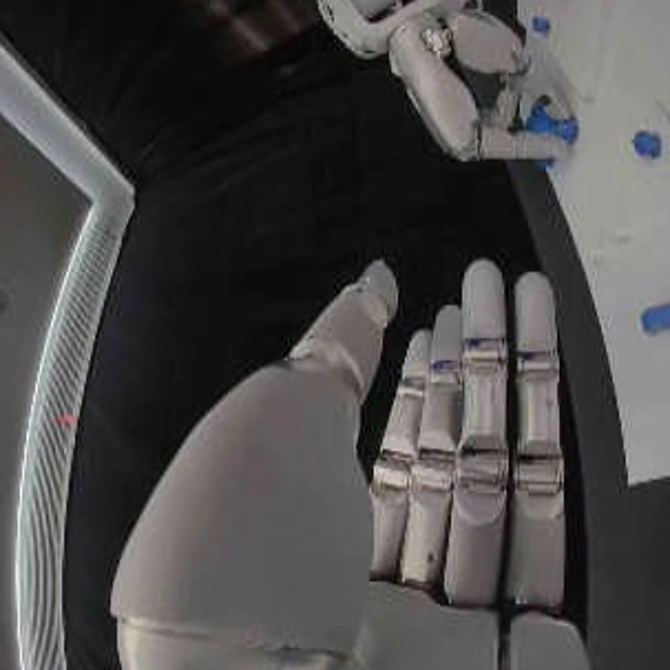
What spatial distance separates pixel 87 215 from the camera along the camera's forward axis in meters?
1.402

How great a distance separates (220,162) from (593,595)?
165.0cm

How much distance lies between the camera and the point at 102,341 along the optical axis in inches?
48.68

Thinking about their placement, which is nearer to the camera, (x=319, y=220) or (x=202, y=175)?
(x=319, y=220)

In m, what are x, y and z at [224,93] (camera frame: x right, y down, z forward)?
(-0.549, -1.002, 1.344)

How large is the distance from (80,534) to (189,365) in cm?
82.3

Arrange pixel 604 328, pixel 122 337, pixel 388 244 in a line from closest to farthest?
1. pixel 604 328
2. pixel 388 244
3. pixel 122 337

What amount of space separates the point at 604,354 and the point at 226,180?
1378mm

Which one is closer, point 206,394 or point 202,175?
point 206,394

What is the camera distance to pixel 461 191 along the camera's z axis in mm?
818

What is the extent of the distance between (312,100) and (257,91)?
302 millimetres

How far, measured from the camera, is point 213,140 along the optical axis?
4.779 feet

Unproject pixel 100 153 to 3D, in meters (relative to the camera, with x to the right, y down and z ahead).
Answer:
(-1.513, -1.032, 1.554)

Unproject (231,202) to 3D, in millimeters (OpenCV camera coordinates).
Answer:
(-416, -443, 1174)

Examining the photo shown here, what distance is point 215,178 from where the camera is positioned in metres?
1.295

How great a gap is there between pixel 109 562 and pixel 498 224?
1.557 m

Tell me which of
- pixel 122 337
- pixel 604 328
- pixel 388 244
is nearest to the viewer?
pixel 604 328

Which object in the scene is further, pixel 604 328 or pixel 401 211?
pixel 401 211

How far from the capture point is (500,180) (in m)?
0.784

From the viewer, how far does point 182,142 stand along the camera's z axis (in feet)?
4.962

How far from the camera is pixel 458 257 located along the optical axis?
2.463 ft

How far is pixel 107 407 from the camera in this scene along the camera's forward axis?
1.058 metres

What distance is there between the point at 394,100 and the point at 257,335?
2.886ft
